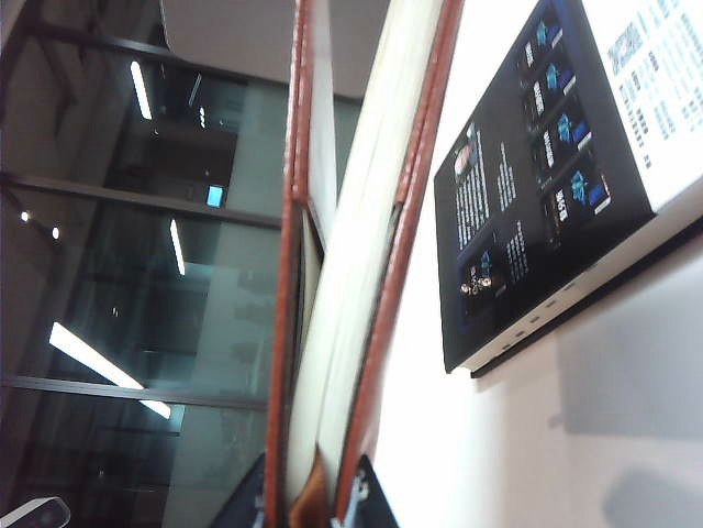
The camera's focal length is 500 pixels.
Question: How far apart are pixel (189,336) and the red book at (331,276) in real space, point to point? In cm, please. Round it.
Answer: 310 centimetres.

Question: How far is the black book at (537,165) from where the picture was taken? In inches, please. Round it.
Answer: 10 inches.

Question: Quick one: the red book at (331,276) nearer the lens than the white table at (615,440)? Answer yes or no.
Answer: Yes.

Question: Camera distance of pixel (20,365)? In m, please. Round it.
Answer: 2.81 metres.

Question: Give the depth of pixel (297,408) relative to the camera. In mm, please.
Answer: 84 millimetres.

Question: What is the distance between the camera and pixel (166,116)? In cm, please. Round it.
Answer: 344 centimetres.

